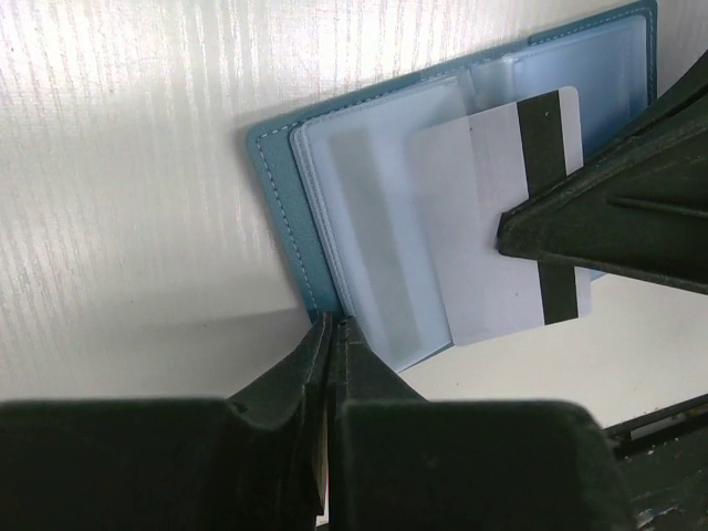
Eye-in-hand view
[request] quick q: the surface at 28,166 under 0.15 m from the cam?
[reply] Yes
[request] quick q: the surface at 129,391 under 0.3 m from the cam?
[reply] Yes
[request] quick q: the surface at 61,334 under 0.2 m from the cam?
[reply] Yes
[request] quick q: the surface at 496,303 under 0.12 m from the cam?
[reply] No
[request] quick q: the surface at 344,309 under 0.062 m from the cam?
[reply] No
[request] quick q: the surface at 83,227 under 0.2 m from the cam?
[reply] Yes
